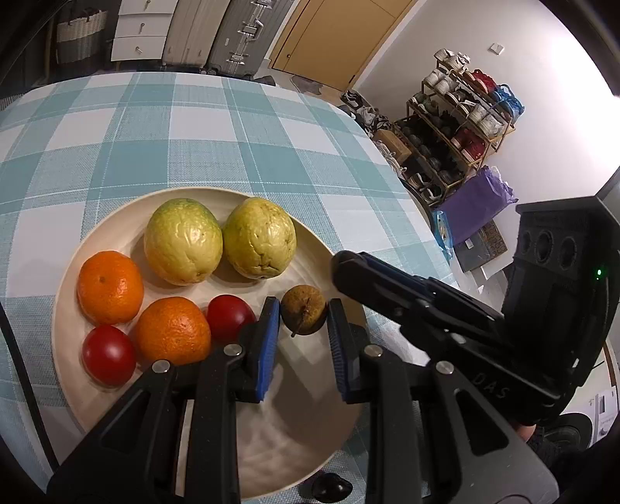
Please compute the straight-line distance between pixel (424, 92) and pixel (326, 216).
1: 6.7 feet 2: 4.4 feet
Answer:
1
What's the camera depth reading for pixel (401, 163)?
1: 5.5 feet 2: 8.7 feet
Answer:
1
Is pixel (424, 92) in excess of 2.6 feet from the lens?
1: Yes 2: No
Answer:
1
the depth at pixel (381, 101)?
1: 10.3 feet 2: 15.0 feet 3: 7.1 feet
Answer:
3
How far is pixel (380, 63) from me, looking through this camera?
1: 13.6 feet 2: 6.7 feet 3: 19.3 feet 4: 9.5 feet
Answer:
2
Pick the nearer of pixel (407, 73) and pixel (338, 234).
1: pixel (338, 234) 2: pixel (407, 73)
Answer:
1
